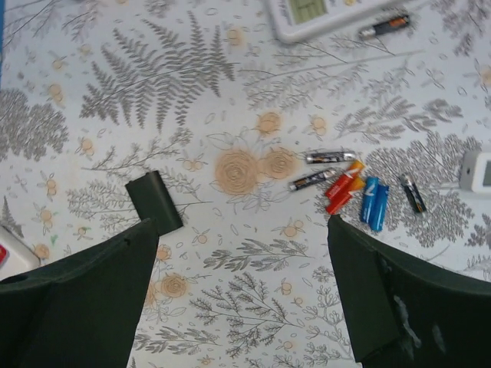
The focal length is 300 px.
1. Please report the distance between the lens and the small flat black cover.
29.7 centimetres
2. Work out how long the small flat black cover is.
6.0 centimetres
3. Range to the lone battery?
24.7 centimetres
